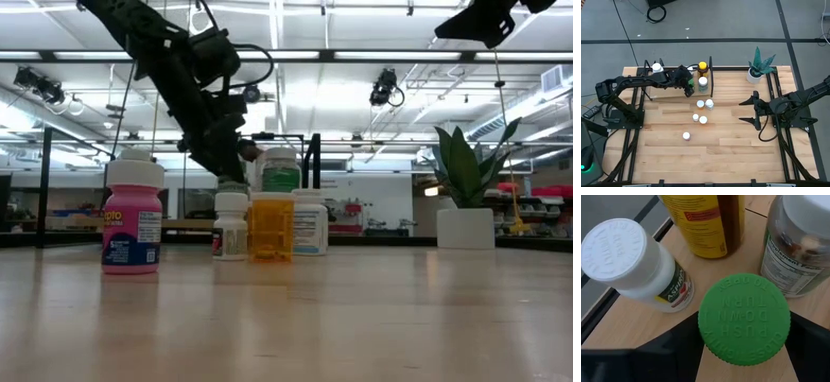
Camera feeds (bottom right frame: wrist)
Physically, the small white bottle located at (x=636, y=265) is about 9.9 centimeters in length.
The estimated depth of the small white bottle located at (x=636, y=265) from the camera is 9.7 centimeters.
